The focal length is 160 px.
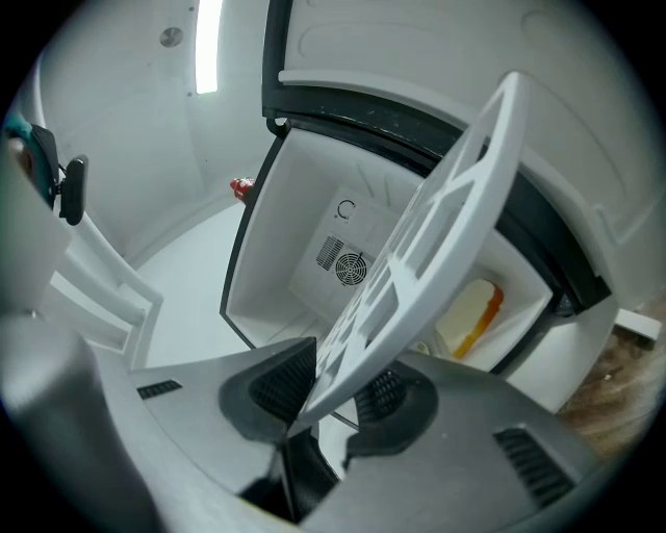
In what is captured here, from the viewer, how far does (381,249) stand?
35.5 centimetres

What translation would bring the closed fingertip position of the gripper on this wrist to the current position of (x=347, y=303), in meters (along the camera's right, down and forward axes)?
(0.042, 0.051, 0.303)

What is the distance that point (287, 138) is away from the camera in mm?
183

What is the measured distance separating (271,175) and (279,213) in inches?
2.92

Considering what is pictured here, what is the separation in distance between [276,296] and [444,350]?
0.408 m

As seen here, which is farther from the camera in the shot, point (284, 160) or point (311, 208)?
point (311, 208)

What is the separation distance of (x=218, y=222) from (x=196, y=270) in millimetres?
524

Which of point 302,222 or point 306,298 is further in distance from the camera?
point 306,298

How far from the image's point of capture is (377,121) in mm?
95

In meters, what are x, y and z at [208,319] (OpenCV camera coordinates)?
(-0.728, 0.319, 0.746)

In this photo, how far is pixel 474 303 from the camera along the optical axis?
21.0cm

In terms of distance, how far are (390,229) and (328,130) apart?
0.249m

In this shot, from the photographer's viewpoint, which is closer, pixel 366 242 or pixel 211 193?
pixel 366 242

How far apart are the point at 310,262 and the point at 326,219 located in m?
0.126

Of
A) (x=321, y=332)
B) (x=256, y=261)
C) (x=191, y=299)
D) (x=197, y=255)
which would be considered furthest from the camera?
(x=197, y=255)

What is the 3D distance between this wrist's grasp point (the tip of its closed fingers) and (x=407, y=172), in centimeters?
17.1

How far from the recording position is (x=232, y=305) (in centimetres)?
29.1

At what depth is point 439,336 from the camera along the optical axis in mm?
265

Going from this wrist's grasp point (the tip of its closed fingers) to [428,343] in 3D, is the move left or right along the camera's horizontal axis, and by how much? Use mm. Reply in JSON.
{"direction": "right", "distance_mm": 208}

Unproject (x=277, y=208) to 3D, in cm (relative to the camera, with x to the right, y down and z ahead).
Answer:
(-9.6, -9.5, 25.2)

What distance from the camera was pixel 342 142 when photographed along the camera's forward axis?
0.154m

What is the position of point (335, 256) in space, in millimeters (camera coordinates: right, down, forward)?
(5, -20, 400)

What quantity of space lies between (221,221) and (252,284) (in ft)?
4.348

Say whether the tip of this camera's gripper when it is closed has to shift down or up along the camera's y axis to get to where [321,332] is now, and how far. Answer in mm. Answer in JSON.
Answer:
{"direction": "down", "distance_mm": 124}

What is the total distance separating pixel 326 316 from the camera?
1.439ft

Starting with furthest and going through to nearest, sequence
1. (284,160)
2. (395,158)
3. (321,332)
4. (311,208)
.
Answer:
(321,332)
(311,208)
(284,160)
(395,158)

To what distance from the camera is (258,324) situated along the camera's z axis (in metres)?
0.314
